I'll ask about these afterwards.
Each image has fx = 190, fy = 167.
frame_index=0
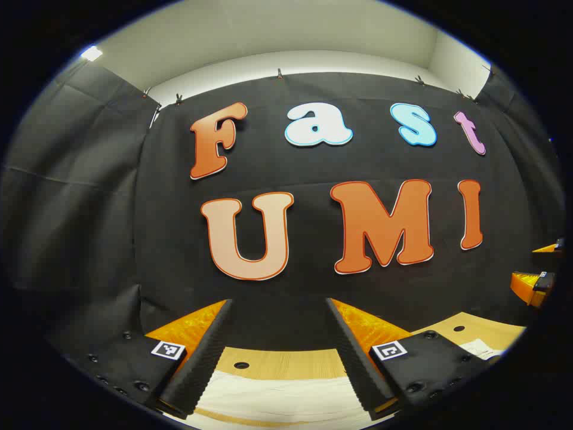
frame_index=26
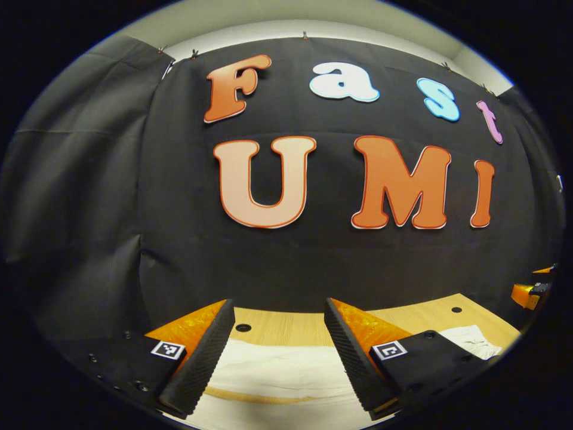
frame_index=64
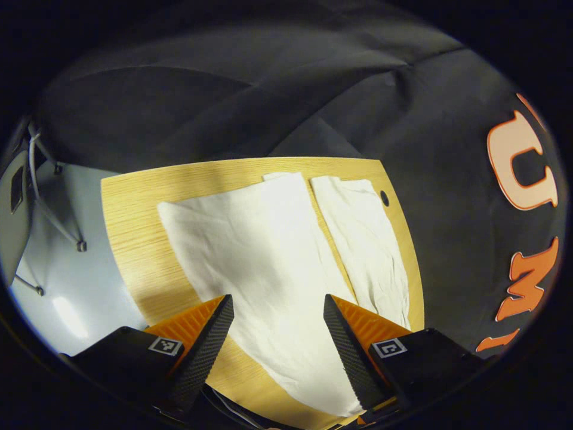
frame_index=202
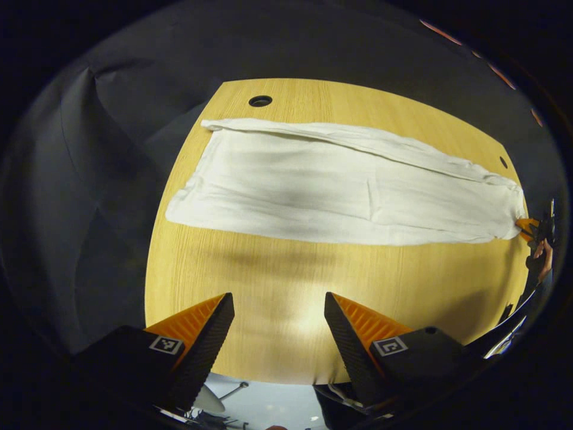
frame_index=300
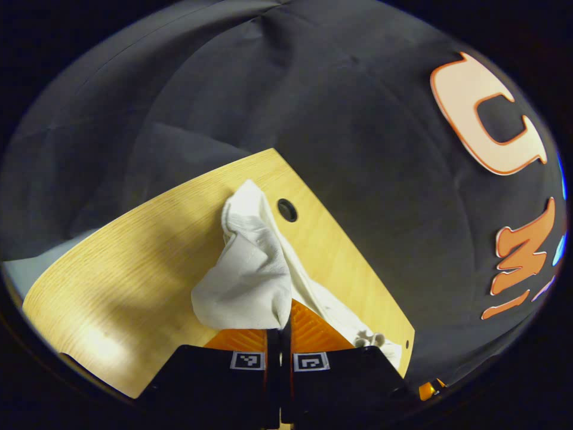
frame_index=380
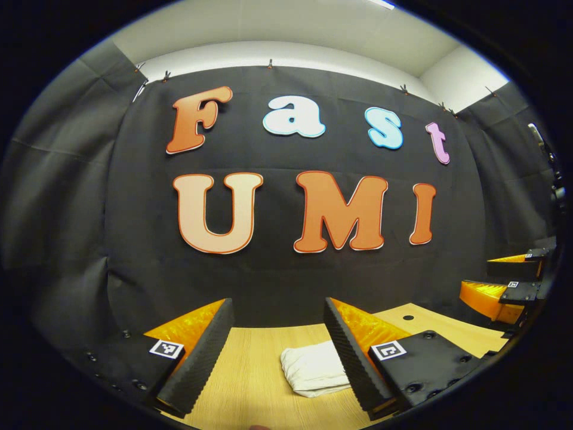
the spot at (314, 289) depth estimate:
46.0 centimeters
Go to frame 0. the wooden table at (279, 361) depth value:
52.1 centimeters
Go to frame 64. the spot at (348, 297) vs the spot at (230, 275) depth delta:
9.4 centimeters
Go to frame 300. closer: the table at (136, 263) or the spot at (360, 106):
The table at (136, 263)
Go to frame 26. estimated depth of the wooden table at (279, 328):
55.6 centimeters
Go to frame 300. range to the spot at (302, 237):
37.1 centimeters
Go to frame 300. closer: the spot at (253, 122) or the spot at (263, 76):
The spot at (263, 76)
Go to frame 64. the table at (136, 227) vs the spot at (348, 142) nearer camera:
The table at (136, 227)
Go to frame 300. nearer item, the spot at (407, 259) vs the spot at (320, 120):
The spot at (320, 120)
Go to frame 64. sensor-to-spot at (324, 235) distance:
29.3 centimeters
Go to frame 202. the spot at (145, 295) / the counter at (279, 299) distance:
25.7 centimeters
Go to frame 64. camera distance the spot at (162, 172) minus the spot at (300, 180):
-11.5 centimeters
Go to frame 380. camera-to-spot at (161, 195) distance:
44.6 centimeters
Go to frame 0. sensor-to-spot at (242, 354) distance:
56.9 centimeters
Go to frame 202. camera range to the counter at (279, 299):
24.6 centimeters
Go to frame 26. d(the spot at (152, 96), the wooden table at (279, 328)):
118.7 centimeters
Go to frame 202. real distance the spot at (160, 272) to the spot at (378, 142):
48.5 centimeters
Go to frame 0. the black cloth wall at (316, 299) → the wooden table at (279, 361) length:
33.8 centimeters
